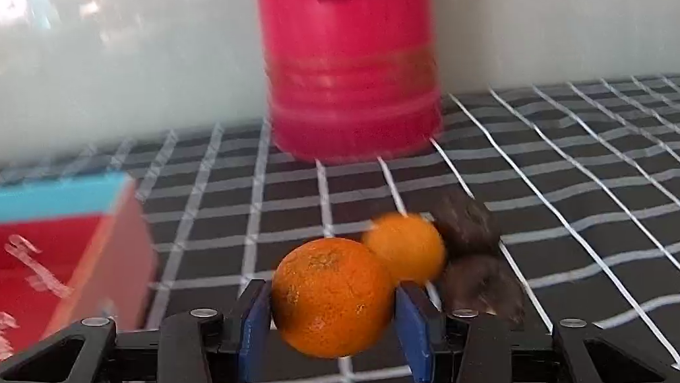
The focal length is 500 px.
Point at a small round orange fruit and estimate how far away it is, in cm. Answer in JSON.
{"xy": [332, 290], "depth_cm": 13.0}
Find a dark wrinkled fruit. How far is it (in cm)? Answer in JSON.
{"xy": [479, 281], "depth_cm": 19.2}
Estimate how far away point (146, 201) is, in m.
0.342
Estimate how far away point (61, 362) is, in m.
0.080
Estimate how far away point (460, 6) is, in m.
0.467
